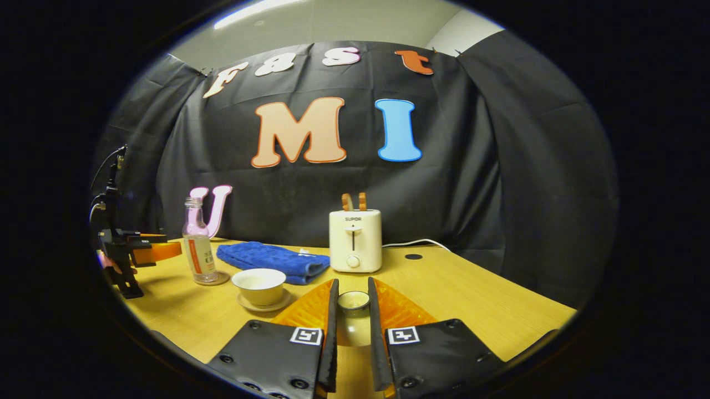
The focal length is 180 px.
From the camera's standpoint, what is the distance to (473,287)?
255 millimetres

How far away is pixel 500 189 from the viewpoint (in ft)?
1.65

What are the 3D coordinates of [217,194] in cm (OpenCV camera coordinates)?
(-62.5, -4.8, 62.8)

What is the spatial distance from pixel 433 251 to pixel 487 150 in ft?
1.59

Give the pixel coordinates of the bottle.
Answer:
(198, 244)

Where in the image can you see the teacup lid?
(353, 301)

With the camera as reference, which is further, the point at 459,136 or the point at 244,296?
the point at 459,136

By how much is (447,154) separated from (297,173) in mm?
581

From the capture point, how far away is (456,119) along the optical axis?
576 mm

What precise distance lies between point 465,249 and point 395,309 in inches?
26.43

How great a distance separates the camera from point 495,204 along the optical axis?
514 mm

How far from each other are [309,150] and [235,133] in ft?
1.30

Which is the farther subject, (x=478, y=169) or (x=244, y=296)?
(x=478, y=169)

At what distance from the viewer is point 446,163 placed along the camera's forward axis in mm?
590

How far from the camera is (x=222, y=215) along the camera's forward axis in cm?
66.0

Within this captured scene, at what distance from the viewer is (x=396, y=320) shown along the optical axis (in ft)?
0.24

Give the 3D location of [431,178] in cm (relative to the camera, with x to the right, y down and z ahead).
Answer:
(27.9, -10.6, 60.7)

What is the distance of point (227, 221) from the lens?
67.0 centimetres

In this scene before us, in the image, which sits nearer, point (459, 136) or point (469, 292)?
point (469, 292)
